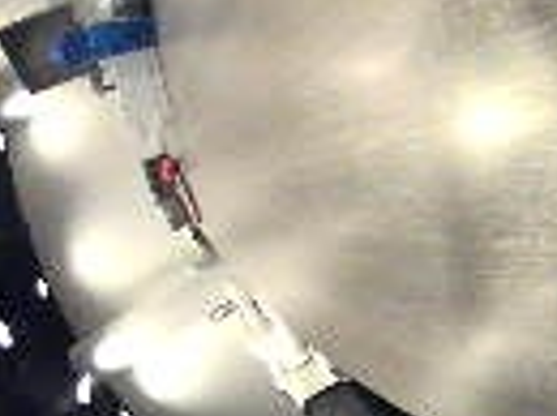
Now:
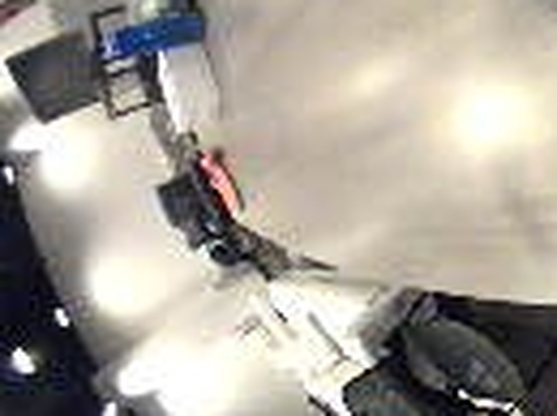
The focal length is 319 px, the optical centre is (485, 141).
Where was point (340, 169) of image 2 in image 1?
[264, 242]
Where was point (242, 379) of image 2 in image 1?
[213, 364]
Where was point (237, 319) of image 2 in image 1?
[213, 303]
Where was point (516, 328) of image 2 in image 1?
hidden
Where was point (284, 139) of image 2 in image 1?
[217, 182]
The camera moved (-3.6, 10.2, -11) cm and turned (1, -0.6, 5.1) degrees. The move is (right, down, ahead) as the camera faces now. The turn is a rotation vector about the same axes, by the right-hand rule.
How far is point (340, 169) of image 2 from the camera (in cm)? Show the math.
Same point in image 1: (264, 242)
Lens distortion: too large to triangulate
Estimated depth ≈ 41.8 cm
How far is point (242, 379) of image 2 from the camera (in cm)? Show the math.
Same point in image 1: (213, 364)
Lens distortion: too large to triangulate
Estimated depth ≈ 252.9 cm
